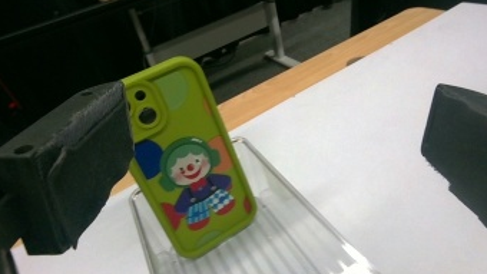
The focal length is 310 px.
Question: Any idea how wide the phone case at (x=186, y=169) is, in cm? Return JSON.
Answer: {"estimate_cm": 7.4}

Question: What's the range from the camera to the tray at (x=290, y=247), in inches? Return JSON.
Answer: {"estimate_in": 9.8}

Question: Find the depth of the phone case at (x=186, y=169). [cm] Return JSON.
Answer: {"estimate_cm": 23.4}

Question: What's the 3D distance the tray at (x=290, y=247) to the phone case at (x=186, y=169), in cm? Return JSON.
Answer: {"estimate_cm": 10.3}

